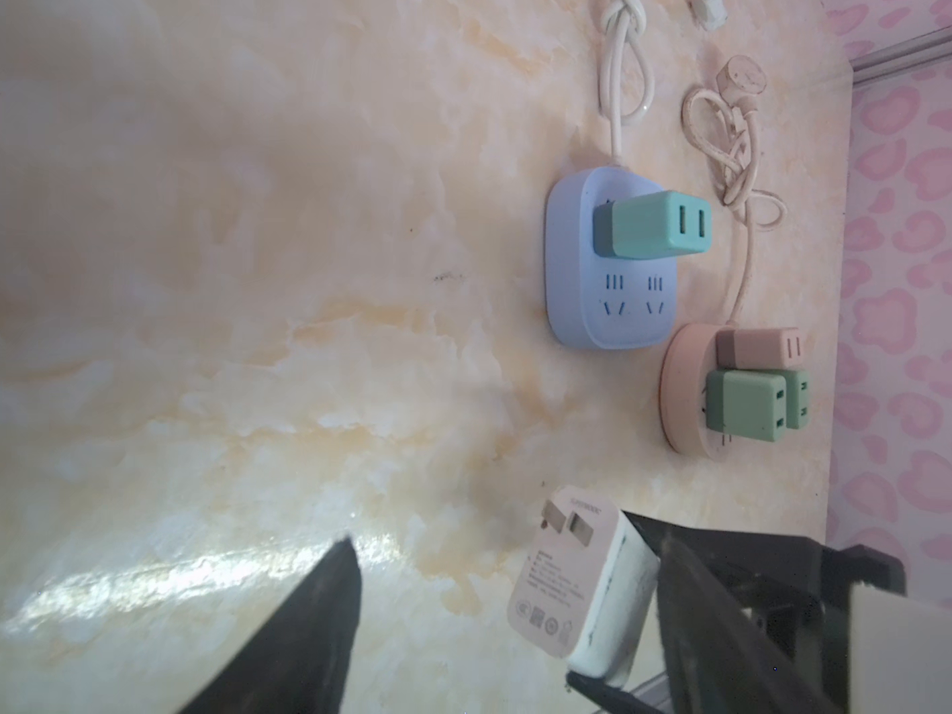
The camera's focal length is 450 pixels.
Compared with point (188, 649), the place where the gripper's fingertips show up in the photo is higher.
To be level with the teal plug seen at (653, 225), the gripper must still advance 14.6 cm.
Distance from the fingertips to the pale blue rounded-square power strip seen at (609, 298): 17.7 cm.
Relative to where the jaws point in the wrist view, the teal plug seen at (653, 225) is 2.5 cm up.
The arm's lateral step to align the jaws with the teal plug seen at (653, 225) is 7.0 cm right.
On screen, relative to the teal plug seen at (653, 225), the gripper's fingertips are lower.
